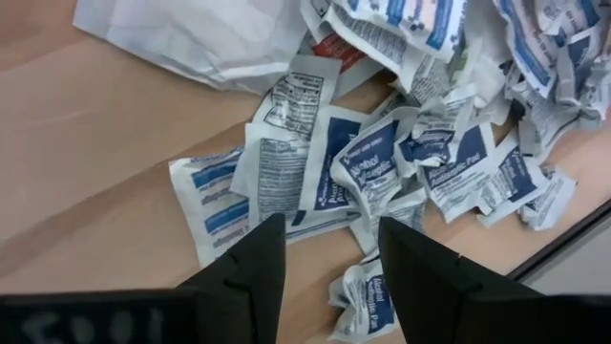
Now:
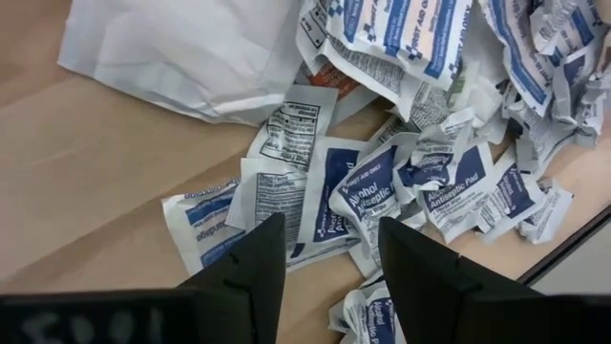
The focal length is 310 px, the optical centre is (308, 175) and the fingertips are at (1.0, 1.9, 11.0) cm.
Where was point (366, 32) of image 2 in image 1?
[369, 1]
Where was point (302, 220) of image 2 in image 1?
[303, 188]
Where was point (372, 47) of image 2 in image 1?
[375, 16]
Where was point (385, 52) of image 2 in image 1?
[387, 21]
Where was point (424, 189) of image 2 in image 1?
[424, 164]
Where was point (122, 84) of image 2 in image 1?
[134, 47]
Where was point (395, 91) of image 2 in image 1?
[397, 62]
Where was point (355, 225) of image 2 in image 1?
[356, 196]
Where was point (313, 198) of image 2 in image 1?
[314, 167]
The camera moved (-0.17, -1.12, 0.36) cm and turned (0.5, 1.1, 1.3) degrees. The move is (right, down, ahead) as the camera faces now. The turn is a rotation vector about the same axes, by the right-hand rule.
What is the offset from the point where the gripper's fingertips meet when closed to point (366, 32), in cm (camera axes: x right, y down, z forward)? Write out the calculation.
Same point in image 1: (369, 1)
Lens distortion: small
Corrected for the turn = (369, 1) rotated by (-0.5, -1.1, -1.3) degrees = (359, 4)
Disparity in y = 4 − 32 = -28 px
Pixels from centre = 4 − 175 = -171 px
Depth = (focal length × move down − pixels from centre × move ahead) / disparity = (310 × (-1.12) − (-171) × 0.36) / (-28) = (-347.2 − (-61.56)) / (-28) = -285.64 / (-28) = 10.2 cm
Right of the camera = (x − centre x) × depth / focal length = (366 − 308) × 10.2 / 310 = 1.9 cm
Down from the camera = (y − centre y) × depth / focal length = (32 − 175) × 10.2 / 310 = -4.7 cm
Offset = (right, down, depth) − fingertips = (1.9, -4.7, 10.2) − (1.0, 1.9, 11.0) = (0.9, -6.6, -0.8) cm
Is that point where the fingertips would close? no
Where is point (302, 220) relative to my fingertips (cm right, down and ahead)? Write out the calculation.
Same point in image 1: (303, 188)
Lens distortion: small
Corrected for the turn = (303, 188) rotated by (-0.5, -1.1, -1.3) degrees = (297, 191)
Disparity in y = 191 − 220 = -29 px
Pixels from centre = 191 − 175 = 16 px
Depth = (focal length × move down − pixels from centre × move ahead) / disparity = (310 × (-1.12) − 16 × 0.36) / (-29) = (-347.2 − 5.76) / (-29) = -352.96 / (-29) = 12.2 cm
Right of the camera = (x − centre x) × depth / focal length = (302 − 308) × 12.2 / 310 = -0.2 cm
Down from the camera = (y − centre y) × depth / focal length = (220 − 175) × 12.2 / 310 = 1.8 cm
Offset = (right, down, depth) − fingertips = (-0.2, 1.8, 12.2) − (1.0, 1.9, 11.0) = (-1.2, -0.1, 1.2) cm
Is that point where the fingertips would close? maybe
